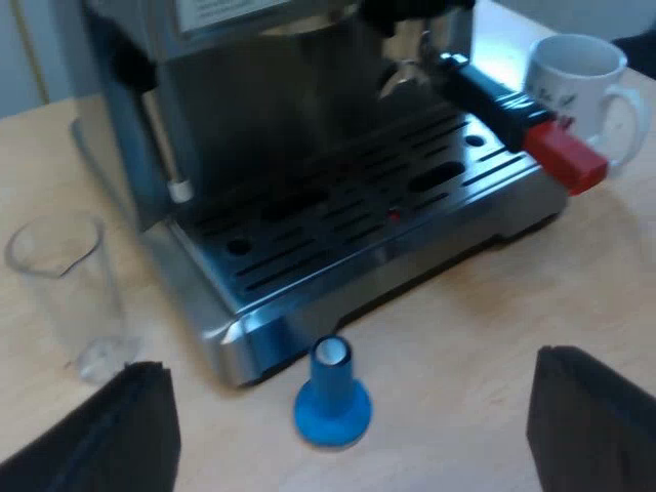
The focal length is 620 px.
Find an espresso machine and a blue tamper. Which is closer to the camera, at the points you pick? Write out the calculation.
Espresso machine: at (308, 133), depth ~ 49.1 cm
Blue tamper: at (332, 400), depth ~ 36.7 cm
Compare the depths: 36.7 < 49.1
Closer to the camera: blue tamper
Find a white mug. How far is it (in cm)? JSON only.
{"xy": [579, 87], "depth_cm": 52.6}
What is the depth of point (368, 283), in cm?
43.0
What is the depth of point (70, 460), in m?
0.081
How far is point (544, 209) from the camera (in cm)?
50.8
